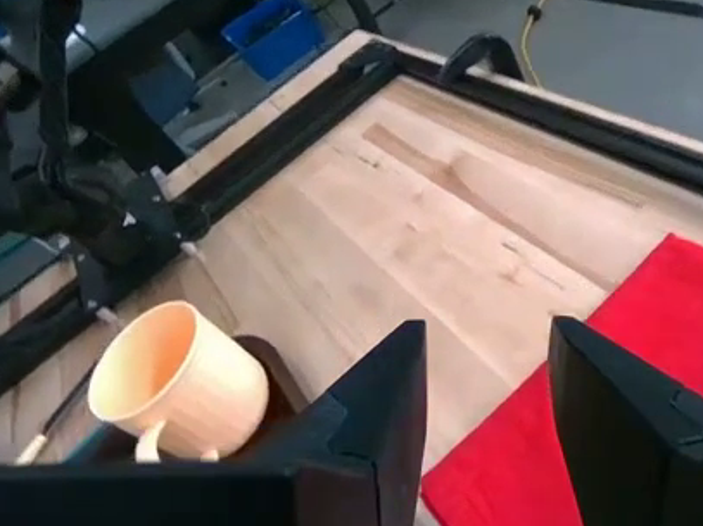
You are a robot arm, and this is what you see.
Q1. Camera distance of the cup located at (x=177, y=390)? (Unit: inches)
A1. 13.2 inches

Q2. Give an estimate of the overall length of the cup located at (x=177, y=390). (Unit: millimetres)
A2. 113 millimetres

